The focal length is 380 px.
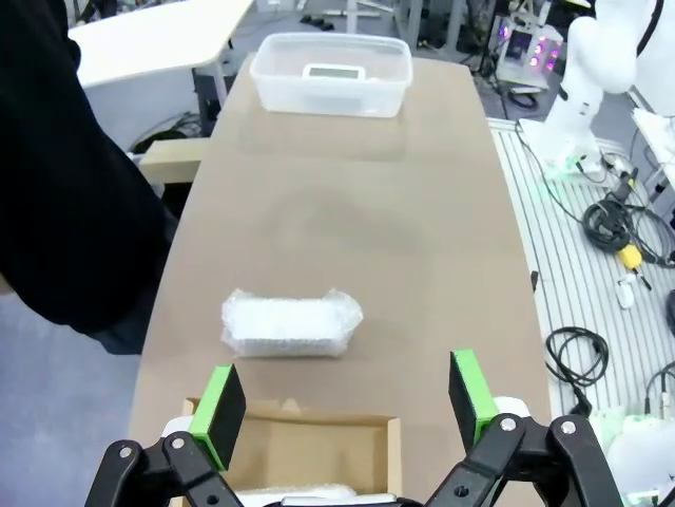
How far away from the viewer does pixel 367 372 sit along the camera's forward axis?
1.650ft

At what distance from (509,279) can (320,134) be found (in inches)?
17.84

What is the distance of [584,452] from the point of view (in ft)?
0.25

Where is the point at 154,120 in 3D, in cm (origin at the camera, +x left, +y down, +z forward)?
(117.1, -86.6, 209.7)

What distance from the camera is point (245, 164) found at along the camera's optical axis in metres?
0.69

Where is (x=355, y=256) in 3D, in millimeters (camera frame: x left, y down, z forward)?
(-22, -6, 598)

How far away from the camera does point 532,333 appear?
1.753 ft

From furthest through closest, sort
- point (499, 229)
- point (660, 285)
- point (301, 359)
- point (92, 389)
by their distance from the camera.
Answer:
1. point (92, 389)
2. point (660, 285)
3. point (499, 229)
4. point (301, 359)

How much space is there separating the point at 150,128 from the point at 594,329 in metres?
2.39

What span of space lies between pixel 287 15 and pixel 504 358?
3380 millimetres

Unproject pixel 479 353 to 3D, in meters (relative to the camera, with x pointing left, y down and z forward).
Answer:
(-0.198, 0.134, 0.518)

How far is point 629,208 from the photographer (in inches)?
33.12

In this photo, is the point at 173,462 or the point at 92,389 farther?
the point at 92,389

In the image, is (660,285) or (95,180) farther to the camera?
(660,285)

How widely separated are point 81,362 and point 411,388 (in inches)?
61.38

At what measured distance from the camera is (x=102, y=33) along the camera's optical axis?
1105 millimetres

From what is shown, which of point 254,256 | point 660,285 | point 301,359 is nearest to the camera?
point 301,359

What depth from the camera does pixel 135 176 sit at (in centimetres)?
68.1

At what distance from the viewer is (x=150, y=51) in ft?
3.17

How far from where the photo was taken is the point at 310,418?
453mm

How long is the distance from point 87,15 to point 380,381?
4.57m

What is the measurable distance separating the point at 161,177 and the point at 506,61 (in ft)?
7.89

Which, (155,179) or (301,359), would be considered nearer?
(301,359)
